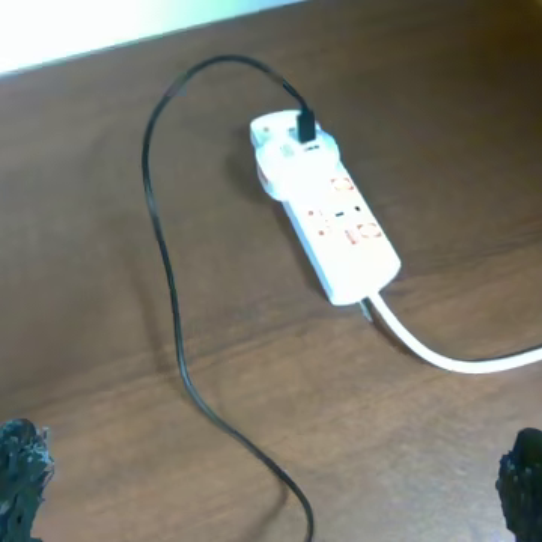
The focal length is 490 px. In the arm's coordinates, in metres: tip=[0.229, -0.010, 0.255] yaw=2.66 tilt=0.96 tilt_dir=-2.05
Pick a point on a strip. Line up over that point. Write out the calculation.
Strip: pixel (331, 226)
Going straight down, the gripper lands at: (283, 527)
Offset right in the image ≈ 0.040 m
Offset up in the image ≈ 0.227 m
Image right, in the arm's axes = (cos(yaw), sin(yaw)) = (cos(2.66), sin(2.66)) = (-0.886, 0.463)
Image up, in the arm's axes = (-sin(yaw), cos(yaw)) = (-0.463, -0.886)
Move = offset right * image right + offset up * image up = 0.040 * (-0.886, 0.463) + 0.227 * (-0.463, -0.886) = (-0.141, -0.183) m
New position = tip + move = (0.229, -0.010) + (-0.141, -0.183) = (0.088, -0.193) m
Length of the move = sqrt((-0.141)^2 + (-0.183)^2) = 0.231 m
Lined up to begin with (within 0.02 m)? 0.231 >= 0.02, so no
